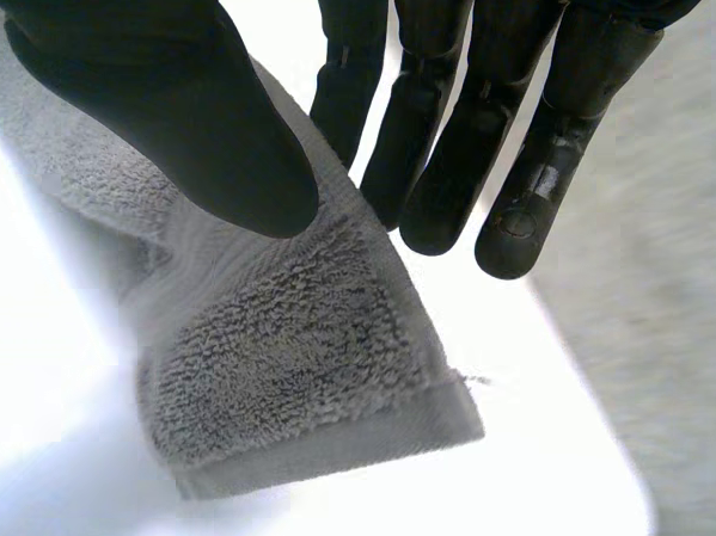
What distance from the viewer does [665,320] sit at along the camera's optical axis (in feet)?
1.94

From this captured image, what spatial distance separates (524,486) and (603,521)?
13.5 centimetres

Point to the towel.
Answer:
(271, 365)

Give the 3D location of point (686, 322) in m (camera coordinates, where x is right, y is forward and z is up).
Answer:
(0.408, 0.576, -0.068)

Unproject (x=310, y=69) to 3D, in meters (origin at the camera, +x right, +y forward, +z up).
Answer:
(-0.061, 0.600, 0.254)

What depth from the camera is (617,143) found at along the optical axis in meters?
0.60

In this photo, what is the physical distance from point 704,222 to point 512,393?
12.02 inches

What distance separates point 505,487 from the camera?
0.51m

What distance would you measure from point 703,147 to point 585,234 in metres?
0.17

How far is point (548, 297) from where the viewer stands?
683 millimetres

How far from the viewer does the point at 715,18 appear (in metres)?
0.52

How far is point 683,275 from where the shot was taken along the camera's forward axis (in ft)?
1.87

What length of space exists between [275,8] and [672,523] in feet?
2.82

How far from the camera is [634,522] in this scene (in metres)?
0.59

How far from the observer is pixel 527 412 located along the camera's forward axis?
1.879 feet
